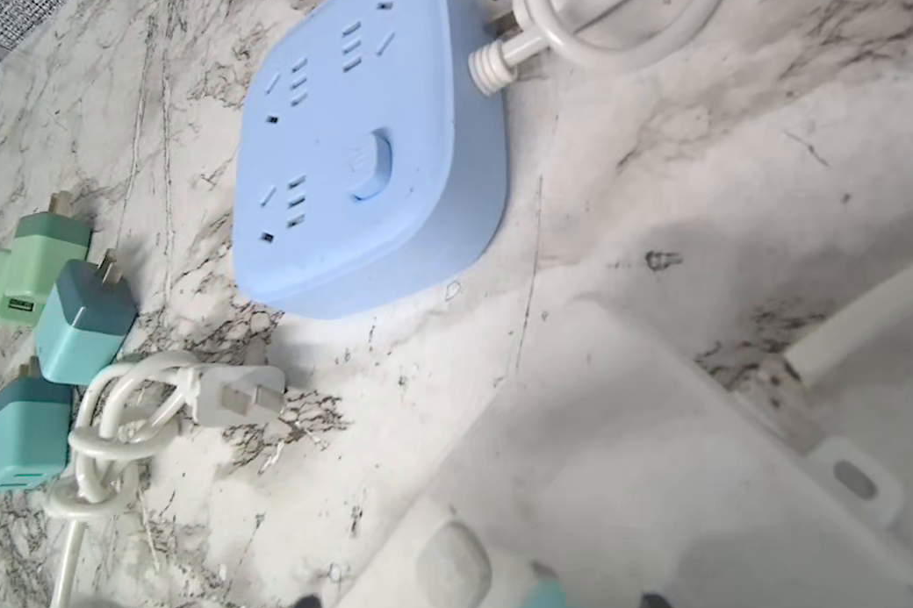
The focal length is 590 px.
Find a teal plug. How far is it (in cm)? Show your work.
Position in the image: (85, 324)
Endpoints: (48, 300), (124, 337)
Apparent span = sqrt((124 - 48)^2 + (337 - 300)^2) = 85 px
Actual span: about 4.0 cm
Depth = focal length * actual span / apparent span = 590 * 4.0 / 85 = 27.8 cm
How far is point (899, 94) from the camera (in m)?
0.120
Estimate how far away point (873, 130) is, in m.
0.121
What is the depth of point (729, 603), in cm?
9.2
